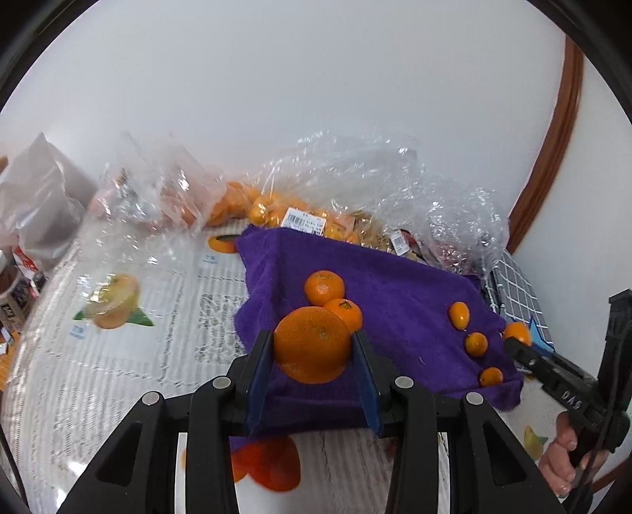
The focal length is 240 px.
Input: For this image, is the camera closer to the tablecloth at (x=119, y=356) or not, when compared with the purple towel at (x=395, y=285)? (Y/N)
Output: Y
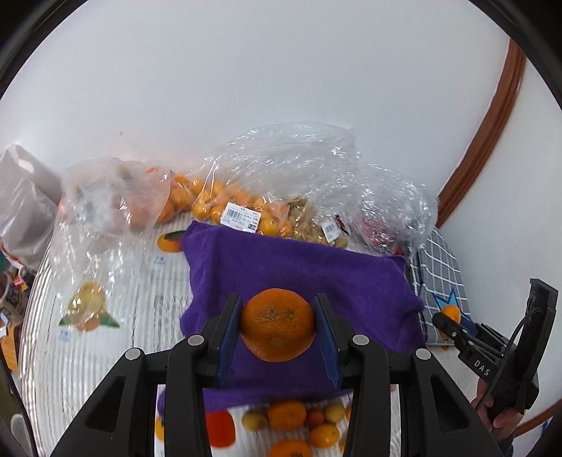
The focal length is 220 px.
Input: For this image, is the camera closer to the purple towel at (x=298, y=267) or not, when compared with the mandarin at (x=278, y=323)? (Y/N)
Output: N
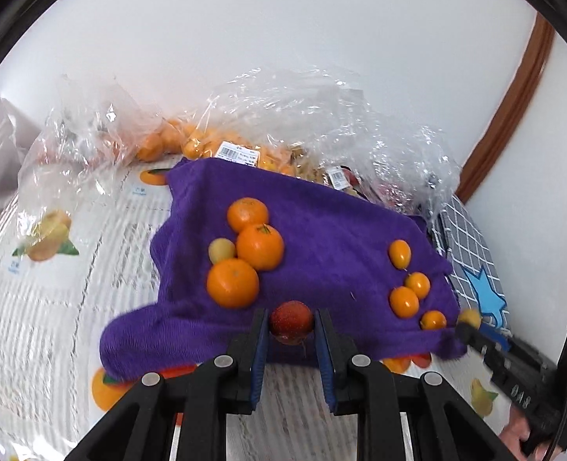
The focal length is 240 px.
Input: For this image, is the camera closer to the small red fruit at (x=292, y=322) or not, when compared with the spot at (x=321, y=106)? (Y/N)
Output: Y
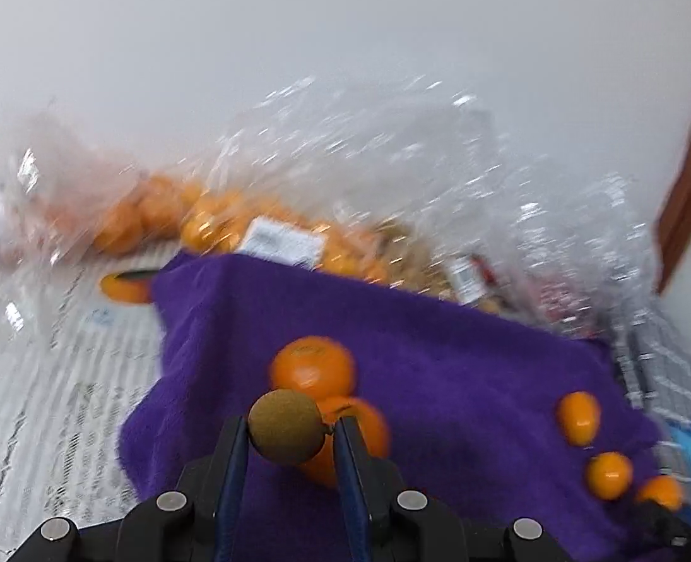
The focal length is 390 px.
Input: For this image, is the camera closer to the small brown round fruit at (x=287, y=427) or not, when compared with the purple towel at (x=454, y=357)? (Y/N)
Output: Y
